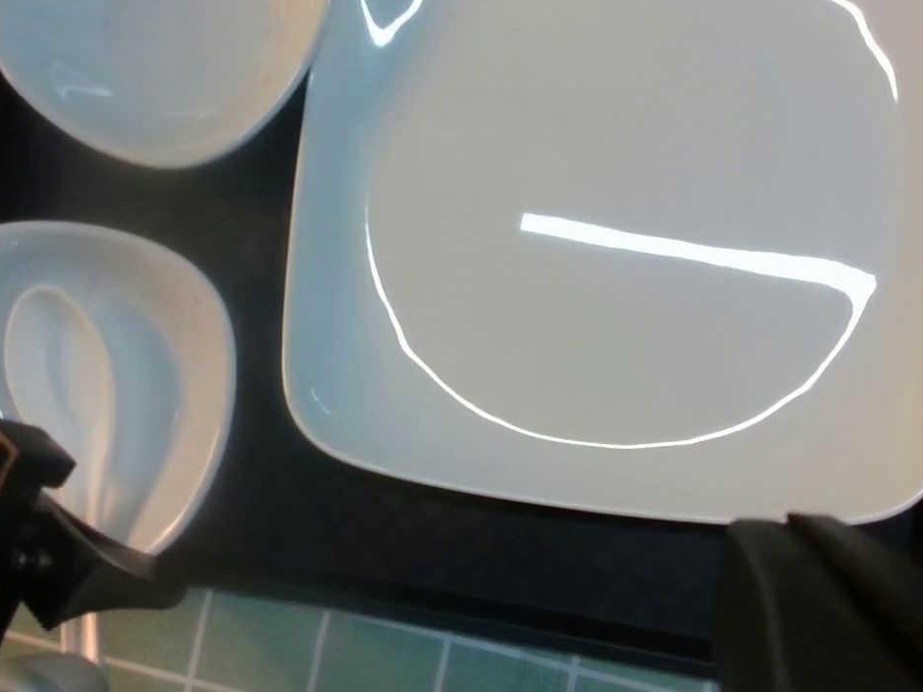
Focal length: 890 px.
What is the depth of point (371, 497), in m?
0.338
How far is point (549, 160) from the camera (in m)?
0.344
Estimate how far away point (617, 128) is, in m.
0.343
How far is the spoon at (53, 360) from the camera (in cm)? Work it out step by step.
Physical size ≈ 7.8 cm
Endpoints: (25, 292), (103, 478)
Size in the image = √((103 − 25)² + (478 − 292)²) = 202 px
Distance = focal length × physical size / size in the image = 890 × 7.8 / 202 = 34.4 cm
